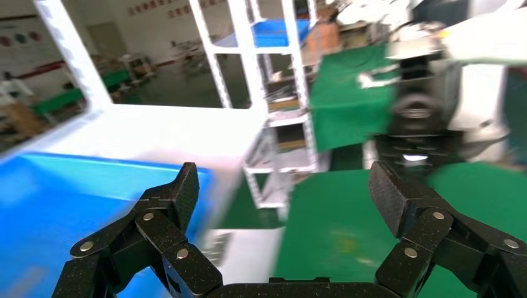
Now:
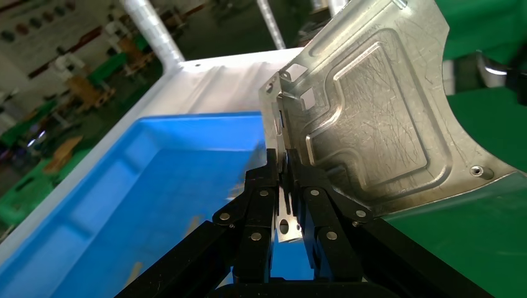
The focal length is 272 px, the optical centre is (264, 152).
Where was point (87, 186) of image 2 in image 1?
out of view
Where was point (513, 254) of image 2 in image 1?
out of view
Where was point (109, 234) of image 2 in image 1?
out of view
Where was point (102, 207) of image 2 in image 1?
out of view
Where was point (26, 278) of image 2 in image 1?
out of view
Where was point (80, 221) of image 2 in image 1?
out of view
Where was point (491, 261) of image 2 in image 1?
out of view
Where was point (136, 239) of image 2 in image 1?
out of view
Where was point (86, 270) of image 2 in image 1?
out of view
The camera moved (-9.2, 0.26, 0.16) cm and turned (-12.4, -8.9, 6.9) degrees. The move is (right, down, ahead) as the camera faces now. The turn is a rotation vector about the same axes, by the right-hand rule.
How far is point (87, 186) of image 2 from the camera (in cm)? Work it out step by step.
Same point in image 1: out of view, so can't triangulate
Estimated depth ≈ 40.9 cm
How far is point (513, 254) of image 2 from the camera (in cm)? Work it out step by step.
Same point in image 1: out of view, so can't triangulate
Estimated depth ≈ 44.1 cm
